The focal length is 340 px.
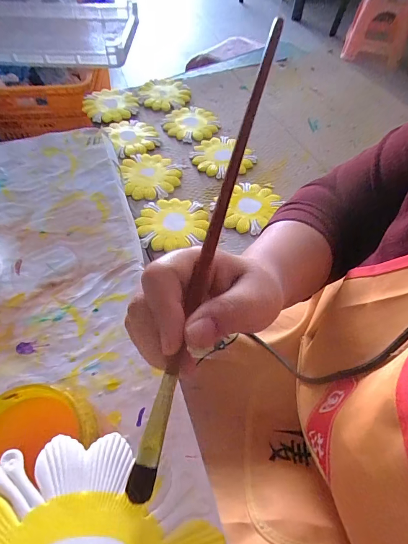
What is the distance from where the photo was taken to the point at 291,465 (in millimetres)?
385

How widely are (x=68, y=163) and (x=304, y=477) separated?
497 mm

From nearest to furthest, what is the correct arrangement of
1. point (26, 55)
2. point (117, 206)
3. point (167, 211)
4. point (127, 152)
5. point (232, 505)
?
point (232, 505), point (117, 206), point (167, 211), point (127, 152), point (26, 55)

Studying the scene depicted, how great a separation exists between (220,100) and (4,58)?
0.702 meters

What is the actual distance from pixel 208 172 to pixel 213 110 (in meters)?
0.222

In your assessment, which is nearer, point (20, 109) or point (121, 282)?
point (121, 282)

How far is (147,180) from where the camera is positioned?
2.127 ft

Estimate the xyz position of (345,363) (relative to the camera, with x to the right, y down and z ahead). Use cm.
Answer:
(10.9, 7.0, 25.8)

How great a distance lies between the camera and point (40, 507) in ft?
0.498

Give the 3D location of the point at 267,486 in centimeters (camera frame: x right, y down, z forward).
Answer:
(6.9, 23.2, 36.5)

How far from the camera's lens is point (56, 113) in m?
1.025

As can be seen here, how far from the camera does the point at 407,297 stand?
21.7 cm

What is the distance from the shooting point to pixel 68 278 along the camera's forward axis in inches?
14.89

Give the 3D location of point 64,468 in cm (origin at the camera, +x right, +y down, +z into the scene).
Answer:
(-6.9, 9.7, 16.6)

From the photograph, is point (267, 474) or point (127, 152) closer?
point (267, 474)

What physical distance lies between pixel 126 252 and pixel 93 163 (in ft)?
0.550

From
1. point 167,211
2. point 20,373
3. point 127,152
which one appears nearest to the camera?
point 20,373

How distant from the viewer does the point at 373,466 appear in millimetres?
172

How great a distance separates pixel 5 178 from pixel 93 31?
34.85 inches

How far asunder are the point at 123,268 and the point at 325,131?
64.4 centimetres

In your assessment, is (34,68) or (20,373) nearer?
(20,373)

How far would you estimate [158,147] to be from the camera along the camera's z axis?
0.712 meters

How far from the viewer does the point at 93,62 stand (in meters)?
0.979
